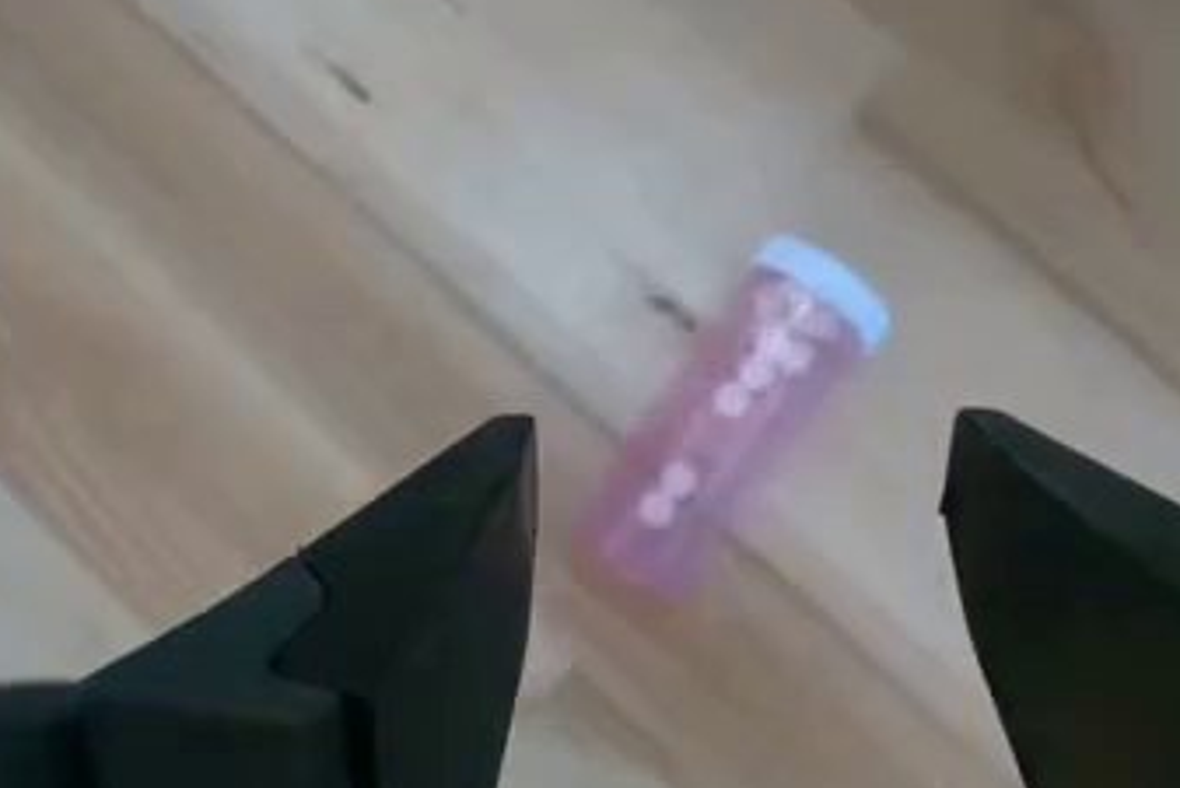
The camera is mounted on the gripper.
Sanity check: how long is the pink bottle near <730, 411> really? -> 7 centimeters
